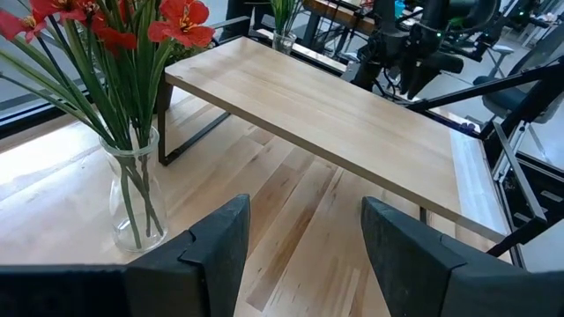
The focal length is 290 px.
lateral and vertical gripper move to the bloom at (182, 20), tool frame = Left by 2.7in, up by 3.0in
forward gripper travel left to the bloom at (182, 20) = 3.4in
